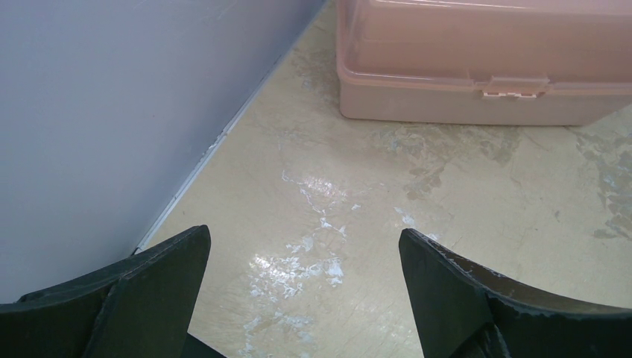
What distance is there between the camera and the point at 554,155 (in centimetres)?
48.9

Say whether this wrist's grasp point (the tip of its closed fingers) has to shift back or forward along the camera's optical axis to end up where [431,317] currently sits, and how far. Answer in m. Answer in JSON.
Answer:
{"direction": "back", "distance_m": 0.042}

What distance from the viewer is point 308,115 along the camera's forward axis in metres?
0.498

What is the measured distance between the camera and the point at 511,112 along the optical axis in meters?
0.458

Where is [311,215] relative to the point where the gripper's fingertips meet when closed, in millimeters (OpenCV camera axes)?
(-5, 24, 292)

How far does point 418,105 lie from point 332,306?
28.9 centimetres

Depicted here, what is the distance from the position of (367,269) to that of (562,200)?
0.308 meters

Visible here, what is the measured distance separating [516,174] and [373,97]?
0.249 metres

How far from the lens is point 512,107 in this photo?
0.437 m

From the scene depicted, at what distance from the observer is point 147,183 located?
413mm

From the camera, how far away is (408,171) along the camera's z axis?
47.0 cm

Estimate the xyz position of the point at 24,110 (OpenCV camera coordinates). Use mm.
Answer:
(-232, -55, 250)

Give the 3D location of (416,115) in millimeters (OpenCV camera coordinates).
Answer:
(143, -95, 474)

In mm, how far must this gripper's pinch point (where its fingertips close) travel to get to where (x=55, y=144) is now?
272

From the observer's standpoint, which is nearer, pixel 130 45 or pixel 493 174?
pixel 130 45

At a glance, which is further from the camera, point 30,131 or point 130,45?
point 130,45

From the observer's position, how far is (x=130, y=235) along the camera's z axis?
41.7 cm

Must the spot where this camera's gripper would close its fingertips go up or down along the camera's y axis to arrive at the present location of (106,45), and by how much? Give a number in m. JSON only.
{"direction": "up", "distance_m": 0.146}

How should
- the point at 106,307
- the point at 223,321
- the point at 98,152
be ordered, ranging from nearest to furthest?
the point at 106,307 → the point at 98,152 → the point at 223,321

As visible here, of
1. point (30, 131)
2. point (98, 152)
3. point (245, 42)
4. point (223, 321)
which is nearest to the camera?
point (30, 131)

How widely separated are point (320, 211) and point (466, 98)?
0.800ft

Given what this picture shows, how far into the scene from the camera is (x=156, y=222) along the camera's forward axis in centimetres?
43.6

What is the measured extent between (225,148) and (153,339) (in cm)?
39.8

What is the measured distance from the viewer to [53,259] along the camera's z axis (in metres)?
0.336

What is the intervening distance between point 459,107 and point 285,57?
288mm

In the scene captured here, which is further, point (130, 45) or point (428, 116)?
point (428, 116)

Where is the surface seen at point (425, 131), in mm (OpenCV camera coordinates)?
(162, -75, 495)
